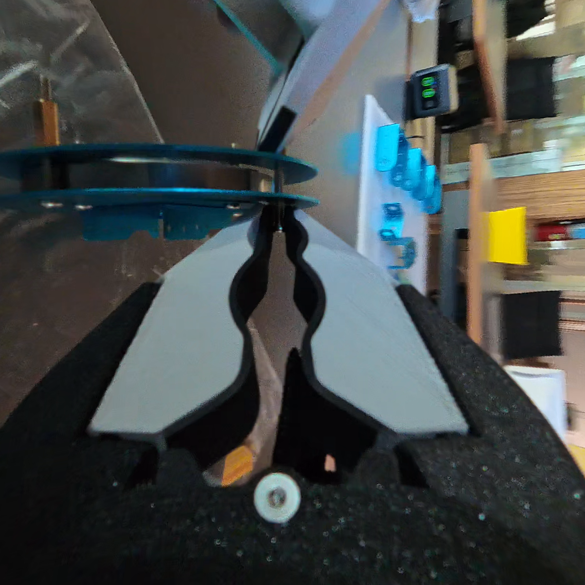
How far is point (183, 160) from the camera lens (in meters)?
0.107

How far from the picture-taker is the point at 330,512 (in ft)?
0.177

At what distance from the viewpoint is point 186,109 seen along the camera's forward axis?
0.762ft

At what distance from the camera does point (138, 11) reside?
0.654ft

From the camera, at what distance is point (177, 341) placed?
8.1 centimetres

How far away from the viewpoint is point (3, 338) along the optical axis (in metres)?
0.161

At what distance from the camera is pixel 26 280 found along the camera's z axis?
16.6 cm

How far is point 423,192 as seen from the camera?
0.619m

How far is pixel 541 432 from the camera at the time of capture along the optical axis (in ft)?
0.221
